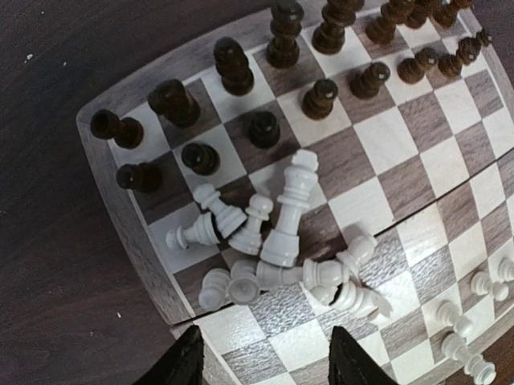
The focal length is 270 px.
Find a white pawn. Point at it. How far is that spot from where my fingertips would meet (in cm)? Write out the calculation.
Where the fingertips would meet: at (267, 340), depth ≈ 9.3 cm
White pawn: at (246, 241), depth ≈ 12.3 cm
Ahead = object depth − fingertip depth = 12.3 − 9.3 = 3.0 cm
Right of the fingertips ≈ -0.9 cm
Down from the fingertips ≈ -3.4 cm
Total distance = √(ahead² + right² + down²) = √(3.0² + (-0.9)² + (-3.4)²) = 4.6 cm
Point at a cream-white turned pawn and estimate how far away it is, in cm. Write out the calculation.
Pixel: (230, 216)
Edge pixels: (202, 184), (236, 228)
Size in the image = √((236 − 202)² + (228 − 184)²) = 56 px
Real size ≈ 2.6 cm
Distance from the camera = focal length × real size ÷ size in the image = 270 × 2.6 ÷ 56 = 12.5 cm
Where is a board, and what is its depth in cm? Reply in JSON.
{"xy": [416, 160], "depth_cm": 13.5}
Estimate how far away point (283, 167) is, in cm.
13.6
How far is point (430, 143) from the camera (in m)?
0.13
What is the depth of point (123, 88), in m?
0.13
